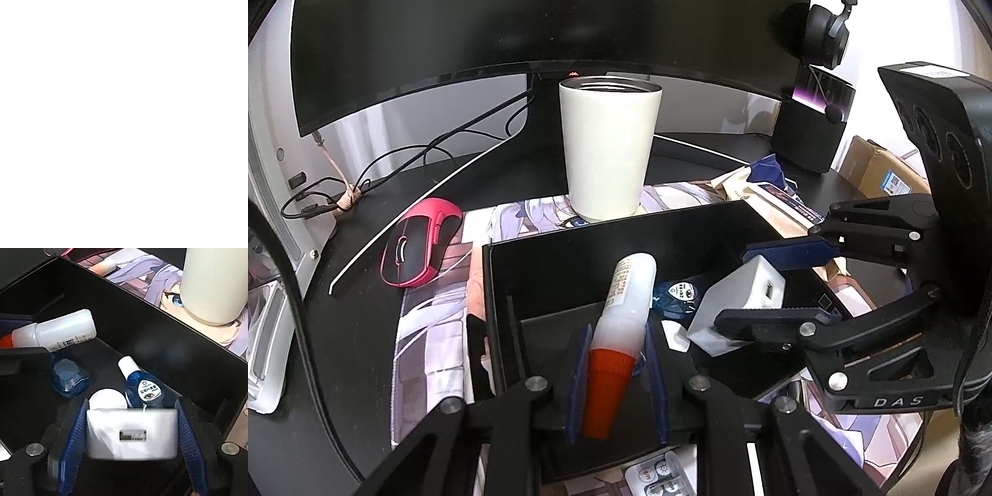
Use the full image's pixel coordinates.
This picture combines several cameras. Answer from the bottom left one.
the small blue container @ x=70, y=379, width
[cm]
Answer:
About 3.1 cm.
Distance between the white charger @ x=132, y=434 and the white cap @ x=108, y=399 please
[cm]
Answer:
About 7.9 cm.
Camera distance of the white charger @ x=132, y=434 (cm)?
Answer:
About 10.3 cm.
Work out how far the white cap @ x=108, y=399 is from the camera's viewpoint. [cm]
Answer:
About 18.0 cm.
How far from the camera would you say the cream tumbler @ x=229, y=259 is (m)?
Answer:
About 0.171 m.
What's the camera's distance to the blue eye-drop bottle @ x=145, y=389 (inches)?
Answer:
About 6.8 in.
